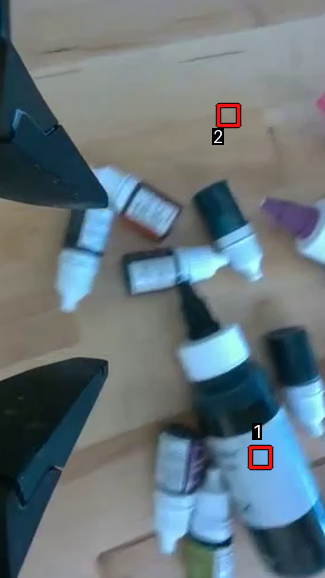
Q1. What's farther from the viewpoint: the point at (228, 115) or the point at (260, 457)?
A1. point at (228, 115)

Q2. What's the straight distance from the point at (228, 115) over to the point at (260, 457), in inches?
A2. 6.2

